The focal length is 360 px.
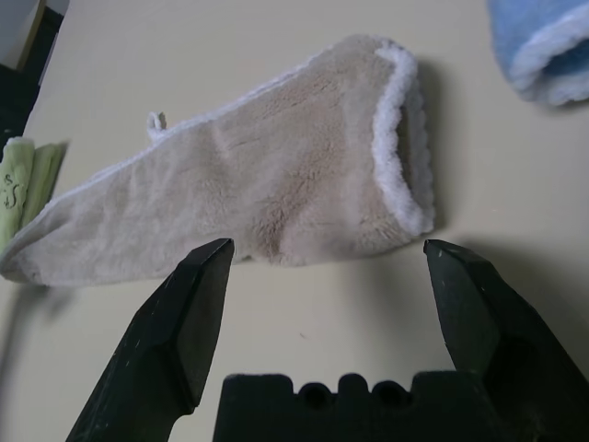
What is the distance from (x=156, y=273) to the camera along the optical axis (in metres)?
0.25

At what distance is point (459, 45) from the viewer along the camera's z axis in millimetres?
174

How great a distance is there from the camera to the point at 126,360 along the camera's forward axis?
0.233ft

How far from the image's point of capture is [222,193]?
209 millimetres

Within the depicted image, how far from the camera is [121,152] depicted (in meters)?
0.37

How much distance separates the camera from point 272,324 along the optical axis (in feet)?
0.63

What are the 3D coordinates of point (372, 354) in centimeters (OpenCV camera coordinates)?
(3.5, 5.6, 15.3)

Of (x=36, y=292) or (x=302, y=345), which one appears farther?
(x=36, y=292)

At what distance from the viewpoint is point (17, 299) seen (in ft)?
1.49

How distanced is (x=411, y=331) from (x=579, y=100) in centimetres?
10.8

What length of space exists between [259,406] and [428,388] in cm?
2.9

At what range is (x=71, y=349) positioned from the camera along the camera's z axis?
0.32 meters

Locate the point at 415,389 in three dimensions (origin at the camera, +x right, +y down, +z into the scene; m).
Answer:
(0.022, 0.029, 0.062)

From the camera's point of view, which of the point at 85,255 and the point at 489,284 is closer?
the point at 489,284

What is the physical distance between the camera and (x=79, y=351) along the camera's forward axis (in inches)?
12.19

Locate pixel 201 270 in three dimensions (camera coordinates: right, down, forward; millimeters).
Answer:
(-23, 13, 97)

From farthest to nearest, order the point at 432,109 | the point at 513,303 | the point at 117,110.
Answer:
1. the point at 117,110
2. the point at 432,109
3. the point at 513,303

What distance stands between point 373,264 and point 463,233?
0.134ft

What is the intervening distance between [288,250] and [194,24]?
293mm

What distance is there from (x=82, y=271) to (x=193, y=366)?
0.27m

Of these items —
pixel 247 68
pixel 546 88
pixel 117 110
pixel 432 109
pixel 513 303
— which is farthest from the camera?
pixel 117 110

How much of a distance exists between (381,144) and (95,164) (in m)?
0.36

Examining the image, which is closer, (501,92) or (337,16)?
(501,92)
